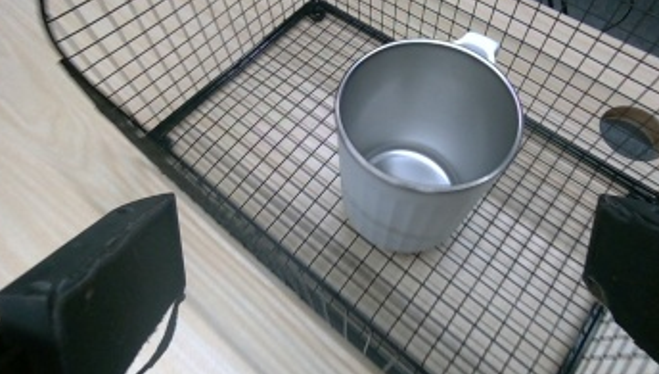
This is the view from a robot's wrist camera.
**How far does the surface at (96, 131) lie from the point of view of this shot?**
33.7 cm

**Find a mug. Give the pixel, then the depth in cm. If something is missing from the image, reply "None".**
(428, 140), 28.2 cm

